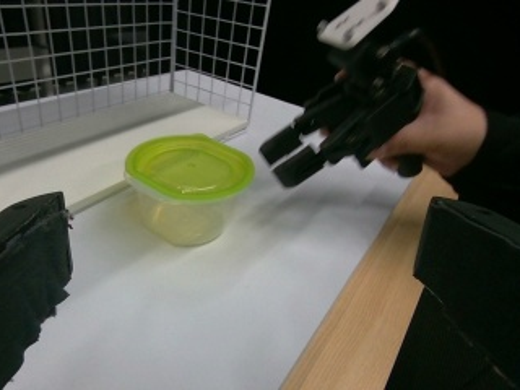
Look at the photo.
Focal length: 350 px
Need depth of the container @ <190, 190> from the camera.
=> Measured from the camera, the container @ <190, 190> is 26.5 centimeters away.
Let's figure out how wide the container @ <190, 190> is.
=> The real-world width of the container @ <190, 190> is close to 9.3 centimeters.
